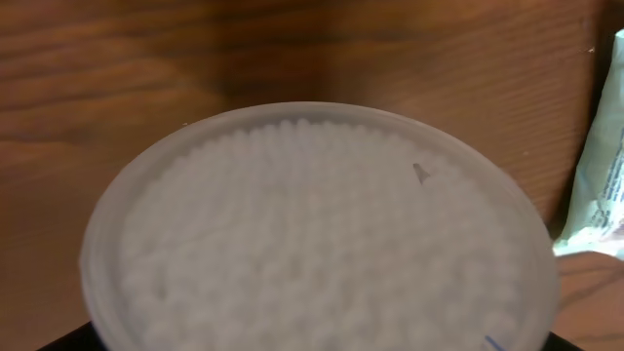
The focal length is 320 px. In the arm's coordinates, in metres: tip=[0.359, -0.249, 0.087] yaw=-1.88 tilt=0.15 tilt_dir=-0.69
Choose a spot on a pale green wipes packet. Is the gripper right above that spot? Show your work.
Pale green wipes packet: at (592, 234)
Spot straight below the gripper: (303, 185)
Gap right in the image ~ 0.159 m
Gap up in the image ~ -0.022 m
Image right, in the arm's axes = (cos(yaw), sin(yaw)) = (cos(-1.88), sin(-1.88)) = (-0.304, -0.953)
Image up, in the arm's axes = (-sin(yaw), cos(yaw)) = (0.953, -0.304)
Move = gap right * image right + gap up * image up = 0.159 * (-0.304, -0.953) + (-0.022) * (0.953, -0.304) = (-0.069, -0.145) m
New position = tip + move = (0.359, -0.249) + (-0.069, -0.145) = (0.290, -0.394) m
Distance to move = sqrt((-0.069)**2 + (-0.145)**2) = 0.161 m
Lined up (within 0.02 m)? 0.161 >= 0.02, so no
